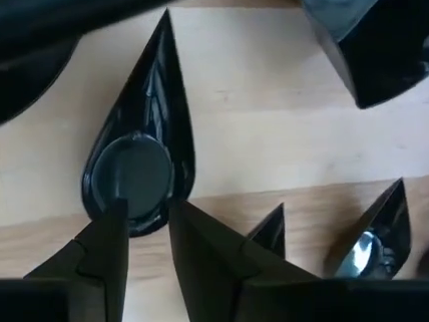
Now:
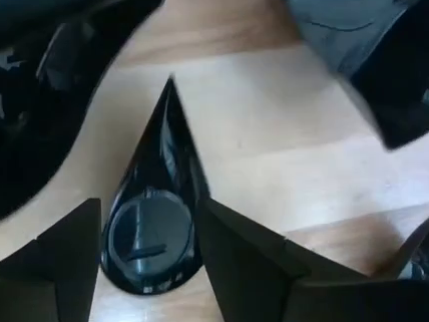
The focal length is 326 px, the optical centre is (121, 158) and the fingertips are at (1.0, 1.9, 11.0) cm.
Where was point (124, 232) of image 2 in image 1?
[107, 170]
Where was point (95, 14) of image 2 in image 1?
out of view
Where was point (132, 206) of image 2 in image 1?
[117, 142]
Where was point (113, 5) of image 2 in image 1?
out of view
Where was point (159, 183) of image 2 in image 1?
[144, 127]
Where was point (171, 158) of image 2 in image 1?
[157, 104]
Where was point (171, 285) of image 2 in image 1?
[151, 227]
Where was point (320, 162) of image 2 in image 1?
[301, 125]
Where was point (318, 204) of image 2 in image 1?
[294, 167]
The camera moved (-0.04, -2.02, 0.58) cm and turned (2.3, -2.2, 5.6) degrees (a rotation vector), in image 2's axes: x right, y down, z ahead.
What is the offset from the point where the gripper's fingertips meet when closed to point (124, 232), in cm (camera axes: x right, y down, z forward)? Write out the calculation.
Match in image 1: (107, 170)
Lens distortion: small
Without the rotation = (107, 170) rotated by (-2.3, 2.2, -5.6) degrees = (121, 184)
Shift in y = 184 - 232 = -48 px
Pixels from centre = 184 - 158 = 26 px
Depth = (focal length × move down - pixels from centre × move ahead) / shift = (326 × (-2.02) - 26 × 0.58) / (-48) = (-658.52 - 15.08) / (-48) = -673.6 / (-48) = 14.0 cm
Right of the camera = (x - centre x) × depth / focal length = (124 - 121) × 14.0 / 326 = 0.1 cm
Down from the camera = (y - centre y) × depth / focal length = (232 - 158) × 14.0 / 326 = 3.2 cm
Offset = (right, down, depth) - fingertips = (0.1, 3.2, 14.0) - (1.0, 1.9, 11.0) = (-0.9, 1.3, 3.0) cm
Between the fingers? no
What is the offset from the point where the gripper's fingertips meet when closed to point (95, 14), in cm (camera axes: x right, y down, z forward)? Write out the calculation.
Match in image 1: out of view, so can't triangulate
Estimated depth ≈ 10.1 cm
Right of the camera = (x - centre x) × depth / focal length = (95 - 121) × 10.1 / 326 = -0.8 cm
Down from the camera = (y - centre y) × depth / focal length = (14 - 158) × 10.1 / 326 = -4.5 cm
Offset = (right, down, depth) - fingertips = (-0.8, -4.5, 10.1) - (1.0, 1.9, 11.0) = (-1.8, -6.4, -0.9) cm
Between the fingers? no
